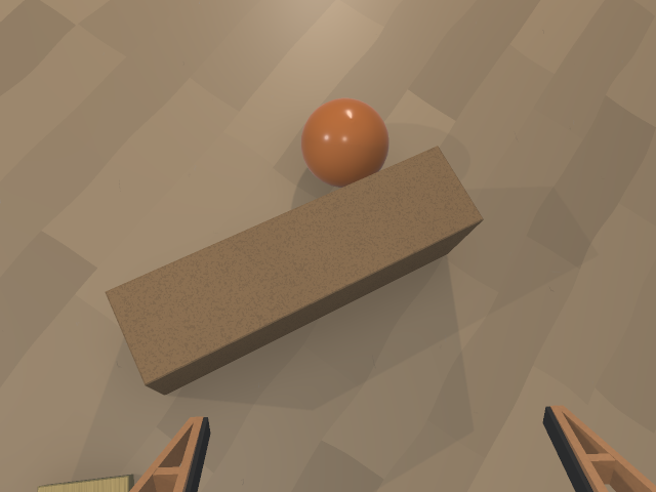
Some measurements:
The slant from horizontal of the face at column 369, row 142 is 35 degrees.
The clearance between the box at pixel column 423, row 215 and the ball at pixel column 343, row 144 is 12 mm.
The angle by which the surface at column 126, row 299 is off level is 0 degrees.
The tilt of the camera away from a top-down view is 20 degrees.
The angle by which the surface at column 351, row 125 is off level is 7 degrees.
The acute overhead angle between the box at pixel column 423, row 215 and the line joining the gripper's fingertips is 26 degrees.
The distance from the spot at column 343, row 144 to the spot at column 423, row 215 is 78 mm.
